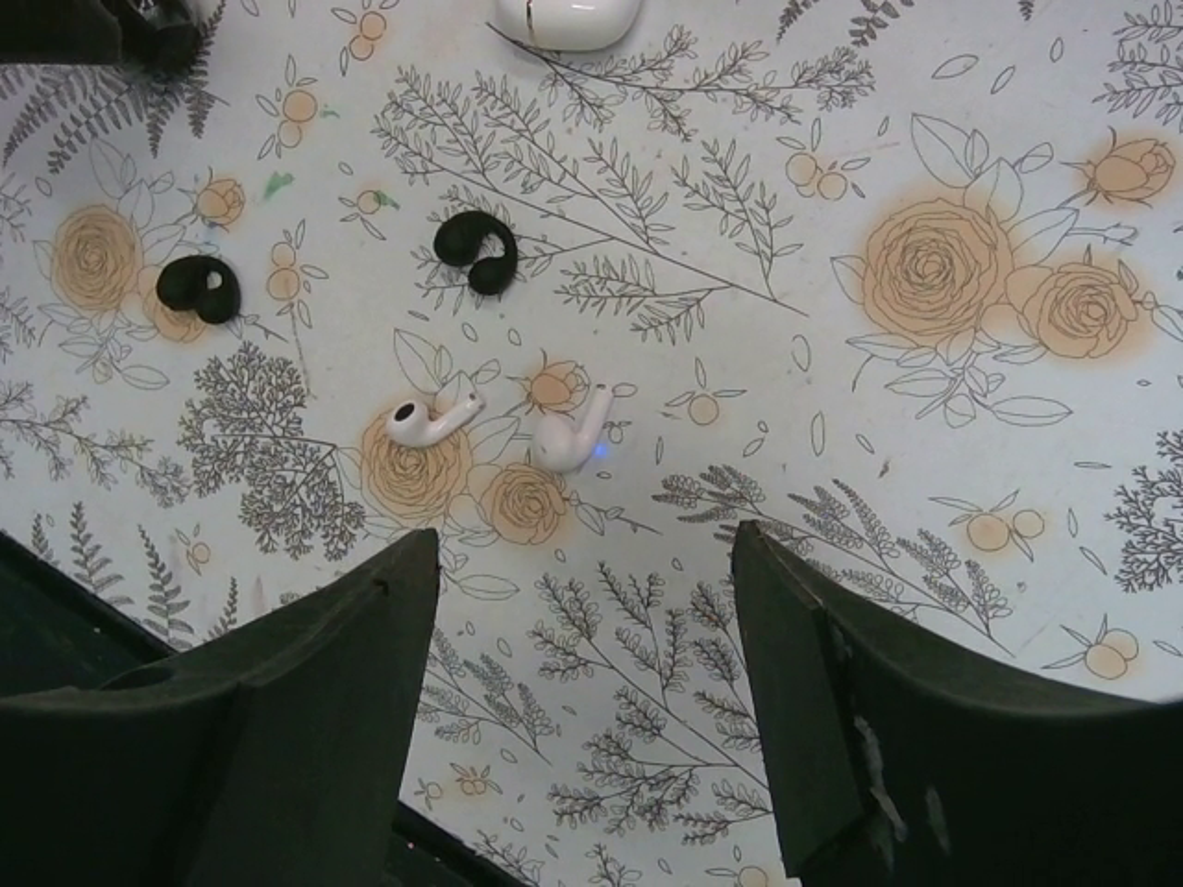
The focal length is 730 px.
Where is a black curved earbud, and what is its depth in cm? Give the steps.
Location: (463, 235)
Edge pixels: (448, 220), (513, 278)
Span in pixels = √((513 - 448)² + (278 - 220)²) = 87 px
True span ≈ 2.7 cm
Distance from the camera = focal length · true span / span in pixels = 730 · 2.7 / 87 = 22.7 cm
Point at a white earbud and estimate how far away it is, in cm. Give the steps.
Location: (564, 444)
Edge pixels: (547, 416), (600, 437)
Span in pixels = √((600 - 547)² + (437 - 416)²) = 57 px
True span ≈ 1.8 cm
Distance from the camera = focal length · true span / span in pixels = 730 · 1.8 / 57 = 23.1 cm
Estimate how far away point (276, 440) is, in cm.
25.4
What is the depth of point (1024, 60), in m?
0.201
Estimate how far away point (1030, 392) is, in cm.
20.5
